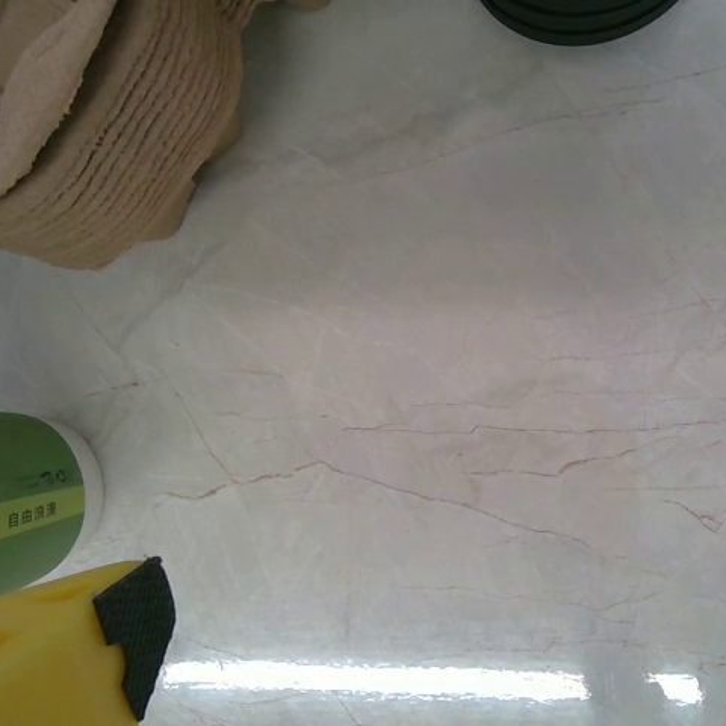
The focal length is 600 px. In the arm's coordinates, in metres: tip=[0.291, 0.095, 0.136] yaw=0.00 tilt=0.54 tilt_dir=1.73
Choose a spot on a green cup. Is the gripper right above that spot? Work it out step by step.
Green cup: pixel (37, 469)
Going straight down, the gripper lands at: (492, 486)
Gap right in the image: about -0.158 m
Gap up in the image: about 0.010 m
Image right, in the arm's axes = (cos(yaw), sin(yaw)) = (cos(0.00), sin(0.00)) = (1.000, 0.000)
Image up, in the arm's axes = (-sin(yaw), cos(yaw)) = (0.000, 1.000)
Move = gap right * image right + gap up * image up = -0.158 * (1.000, 0.000) + 0.010 * (0.000, 1.000) = (-0.158, 0.010) m
Target = tip + move = (0.291, 0.095) + (-0.158, 0.010) = (0.133, 0.105) m
Distance to move = sqrt((-0.158)^2 + 0.010^2) = 0.158 m
Lined up (within 0.02 m)? 0.158 >= 0.02, so no
